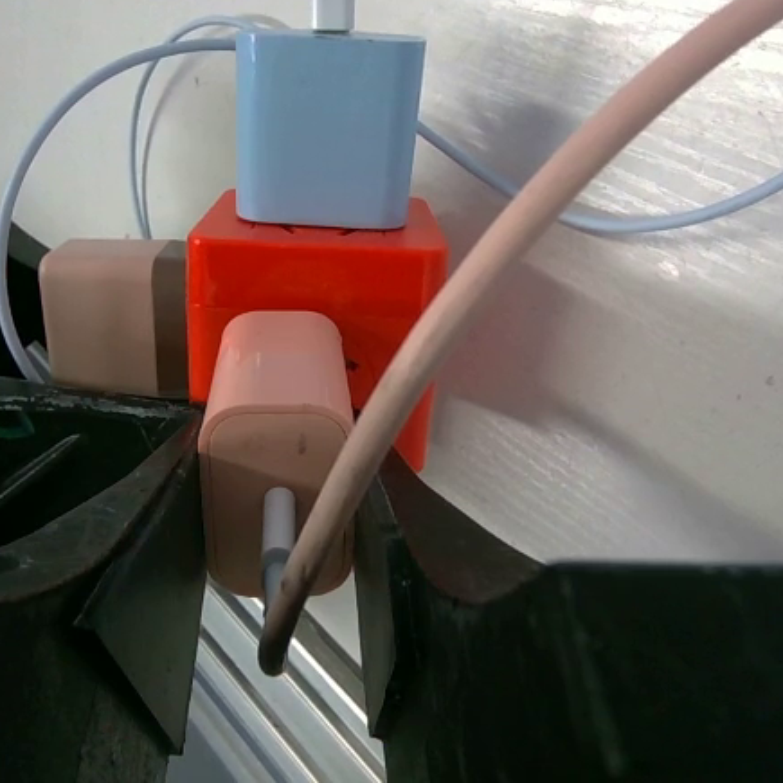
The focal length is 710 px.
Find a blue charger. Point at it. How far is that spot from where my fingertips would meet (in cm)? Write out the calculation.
Where the fingertips would meet: at (282, 435), depth ≈ 14.9 cm
Blue charger: at (326, 99), depth ≈ 15.5 cm
Forward = object depth - fingertip depth = 15.5 - 14.9 = 0.6 cm
Right of the fingertips ≈ 0.9 cm
Down from the fingertips ≈ -7.3 cm
Total distance = √(forward² + right² + down²) = √(0.6² + 0.9² + (-7.3)²) = 7.4 cm
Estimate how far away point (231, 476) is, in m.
0.126
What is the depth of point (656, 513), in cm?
17.6
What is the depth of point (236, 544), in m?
0.131
